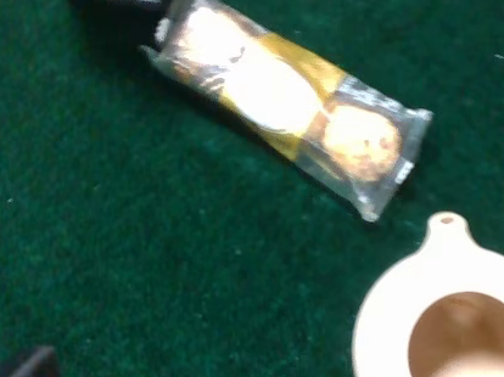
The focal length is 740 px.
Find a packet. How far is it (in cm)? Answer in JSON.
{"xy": [347, 135], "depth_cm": 33.2}
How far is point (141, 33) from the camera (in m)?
0.374
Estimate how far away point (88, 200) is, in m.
0.358
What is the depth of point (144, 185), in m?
0.358
